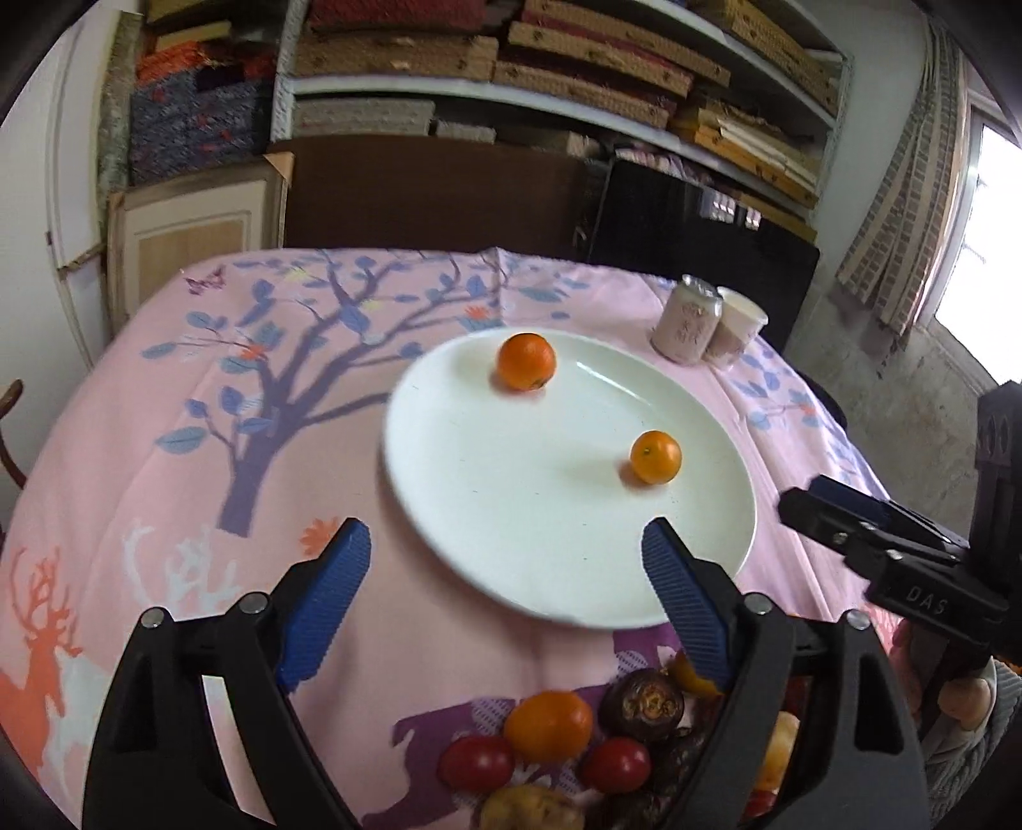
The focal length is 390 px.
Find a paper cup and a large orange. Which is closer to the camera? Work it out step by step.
Paper cup: pixel (743, 318), depth ≈ 38.3 cm
Large orange: pixel (527, 361), depth ≈ 28.5 cm
Comparison: 28.5 < 38.3
Answer: large orange
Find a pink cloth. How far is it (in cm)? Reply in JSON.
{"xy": [218, 445], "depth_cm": 21.9}
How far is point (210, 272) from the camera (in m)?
0.383
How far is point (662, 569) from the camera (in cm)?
9.7
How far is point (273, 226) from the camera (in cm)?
81.1
